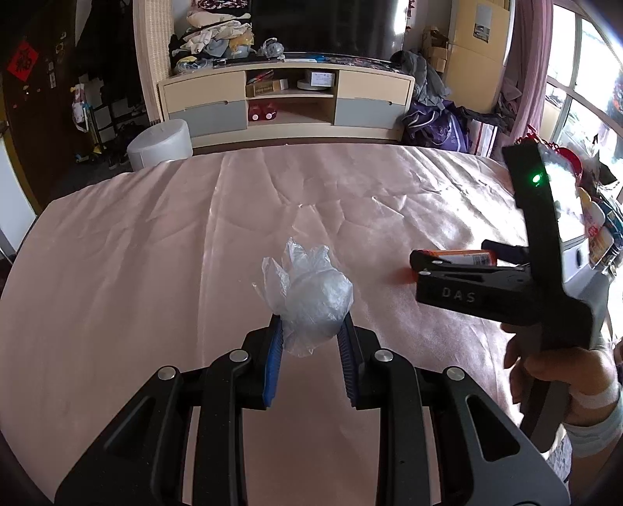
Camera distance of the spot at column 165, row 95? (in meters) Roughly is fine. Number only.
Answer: 0.91
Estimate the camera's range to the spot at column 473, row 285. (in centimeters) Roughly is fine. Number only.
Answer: 11
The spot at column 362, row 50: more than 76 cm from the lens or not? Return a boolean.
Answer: True
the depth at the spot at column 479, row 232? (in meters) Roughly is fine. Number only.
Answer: 0.25
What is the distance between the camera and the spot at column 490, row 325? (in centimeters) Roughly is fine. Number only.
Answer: 17
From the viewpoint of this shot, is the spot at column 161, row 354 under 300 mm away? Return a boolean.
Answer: True
